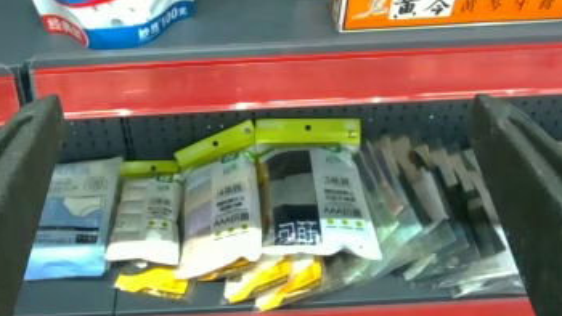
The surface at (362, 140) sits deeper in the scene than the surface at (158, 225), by 14 cm.
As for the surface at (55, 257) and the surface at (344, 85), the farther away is the surface at (55, 257).
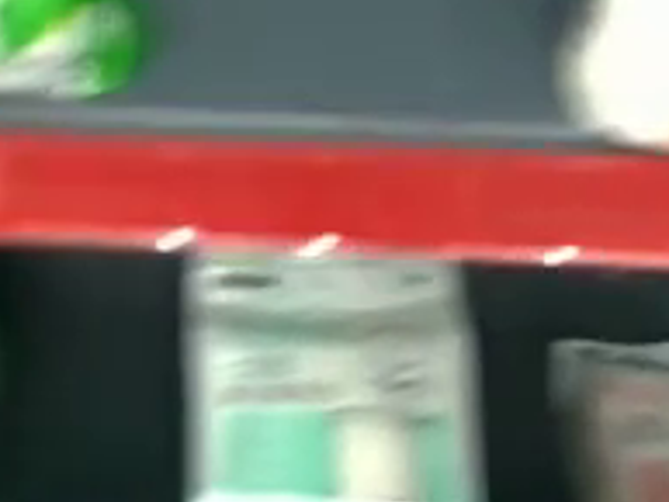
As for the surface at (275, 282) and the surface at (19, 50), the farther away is the surface at (275, 282).
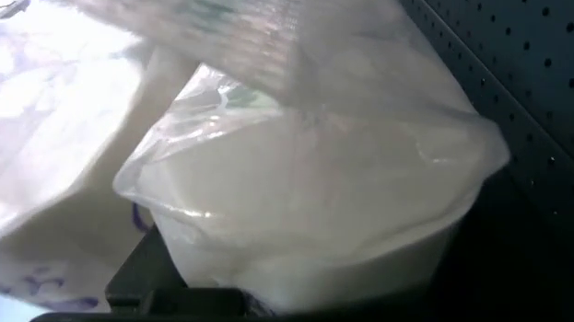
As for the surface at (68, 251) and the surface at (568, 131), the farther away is the surface at (568, 131).
